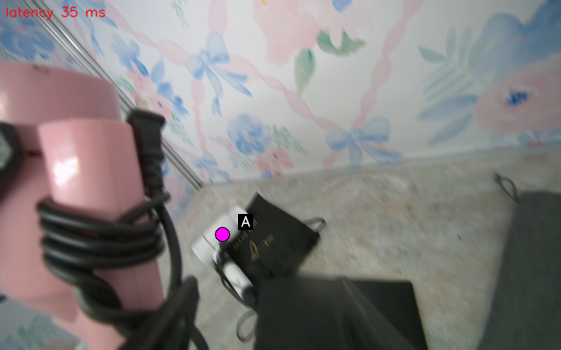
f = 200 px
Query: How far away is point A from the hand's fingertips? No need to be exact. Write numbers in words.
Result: Four hundred forty-eight millimetres.
